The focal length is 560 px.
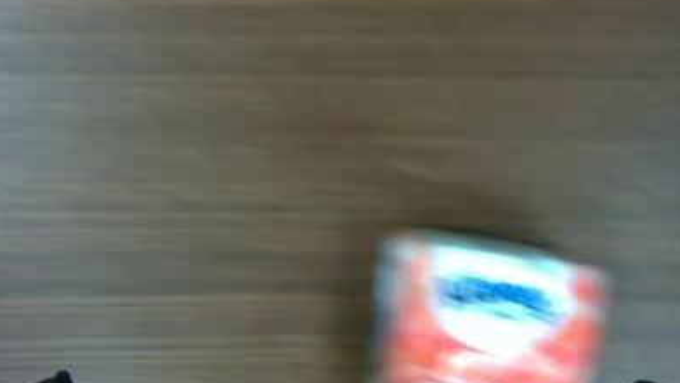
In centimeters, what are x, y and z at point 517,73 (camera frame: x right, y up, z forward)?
(5.1, 3.4, 16.2)

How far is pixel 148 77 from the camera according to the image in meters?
0.160

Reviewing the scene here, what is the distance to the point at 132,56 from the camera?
0.521ft

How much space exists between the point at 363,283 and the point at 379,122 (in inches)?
1.89

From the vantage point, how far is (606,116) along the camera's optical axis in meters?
0.164

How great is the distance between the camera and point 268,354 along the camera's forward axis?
6.68 inches

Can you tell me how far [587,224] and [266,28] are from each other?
11.0cm

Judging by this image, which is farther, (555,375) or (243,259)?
(243,259)

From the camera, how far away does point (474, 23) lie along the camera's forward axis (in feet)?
0.525

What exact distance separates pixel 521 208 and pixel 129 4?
0.415ft

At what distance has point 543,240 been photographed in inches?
6.60

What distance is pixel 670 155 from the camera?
166 mm

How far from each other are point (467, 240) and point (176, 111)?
0.304 ft

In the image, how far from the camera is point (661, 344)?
0.173m

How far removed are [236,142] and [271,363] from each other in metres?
0.067

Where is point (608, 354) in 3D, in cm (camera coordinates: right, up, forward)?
(8.4, -5.1, 17.2)

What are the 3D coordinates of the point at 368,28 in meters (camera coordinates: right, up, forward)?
(0.008, 0.046, 0.160)

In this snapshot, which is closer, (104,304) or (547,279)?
(547,279)

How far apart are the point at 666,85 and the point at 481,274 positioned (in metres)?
0.083

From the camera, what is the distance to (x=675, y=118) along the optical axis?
0.164m

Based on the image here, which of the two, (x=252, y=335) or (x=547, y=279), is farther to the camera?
(x=252, y=335)
